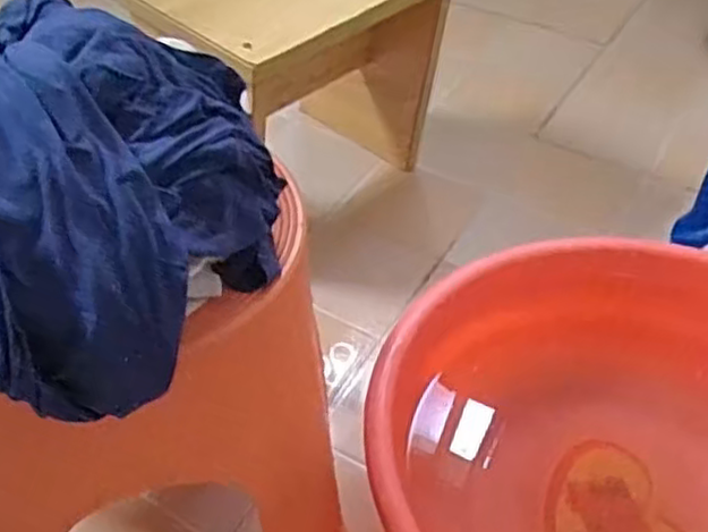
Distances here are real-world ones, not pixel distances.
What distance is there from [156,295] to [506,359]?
47.4 centimetres

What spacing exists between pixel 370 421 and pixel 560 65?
0.852m

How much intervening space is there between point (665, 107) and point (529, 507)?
761 millimetres

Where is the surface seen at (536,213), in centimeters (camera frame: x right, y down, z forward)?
(21.9, -6.0, 105.7)

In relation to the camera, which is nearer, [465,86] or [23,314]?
[23,314]

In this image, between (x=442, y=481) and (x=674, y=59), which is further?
(x=674, y=59)

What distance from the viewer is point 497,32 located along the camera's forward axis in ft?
4.214

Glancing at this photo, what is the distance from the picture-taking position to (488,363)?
2.481 ft

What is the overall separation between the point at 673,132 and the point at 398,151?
15.81 inches

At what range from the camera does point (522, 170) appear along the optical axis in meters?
1.132

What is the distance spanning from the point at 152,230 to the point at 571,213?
2.587 feet

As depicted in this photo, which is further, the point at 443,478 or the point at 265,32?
the point at 265,32

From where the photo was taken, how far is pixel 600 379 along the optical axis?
0.780m

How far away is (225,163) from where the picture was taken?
0.412 metres

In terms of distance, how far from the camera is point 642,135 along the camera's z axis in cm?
120.5

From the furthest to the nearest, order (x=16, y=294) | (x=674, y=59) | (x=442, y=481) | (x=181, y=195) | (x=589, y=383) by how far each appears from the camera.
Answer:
1. (x=674, y=59)
2. (x=589, y=383)
3. (x=442, y=481)
4. (x=181, y=195)
5. (x=16, y=294)

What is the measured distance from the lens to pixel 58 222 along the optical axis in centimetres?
35.0

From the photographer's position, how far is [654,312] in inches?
31.36

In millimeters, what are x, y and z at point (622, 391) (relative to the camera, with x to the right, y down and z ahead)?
(242, 122, 776)

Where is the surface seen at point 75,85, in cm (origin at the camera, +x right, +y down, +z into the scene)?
(-14.2, -9.1, 38.2)

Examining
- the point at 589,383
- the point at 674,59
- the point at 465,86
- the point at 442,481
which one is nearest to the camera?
the point at 442,481

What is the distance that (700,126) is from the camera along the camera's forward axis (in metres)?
1.224

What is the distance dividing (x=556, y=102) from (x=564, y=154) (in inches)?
4.37
